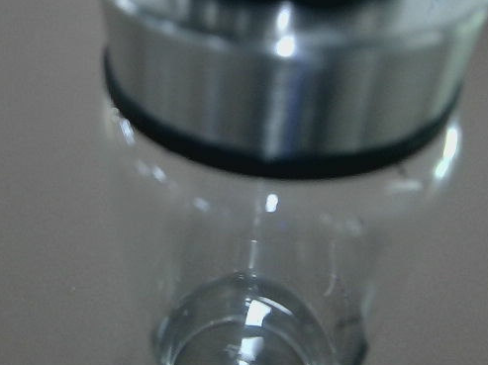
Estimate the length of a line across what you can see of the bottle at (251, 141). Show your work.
Physical span ~ 21.6 cm
Edges: (109, 141), (460, 141)
Apparent span = 460 - 109 = 351 px
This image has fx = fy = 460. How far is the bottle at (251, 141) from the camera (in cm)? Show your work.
Depth = focal length * physical span / apparent span = 460 * 21.6 / 351 = 28.3 cm
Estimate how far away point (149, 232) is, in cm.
22.9
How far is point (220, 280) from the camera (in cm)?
20.9
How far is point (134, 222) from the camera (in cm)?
23.3
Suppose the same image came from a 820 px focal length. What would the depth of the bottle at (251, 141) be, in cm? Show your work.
Depth = focal length * physical span / apparent span = 820 * 21.6 / 351 = 50.5 cm
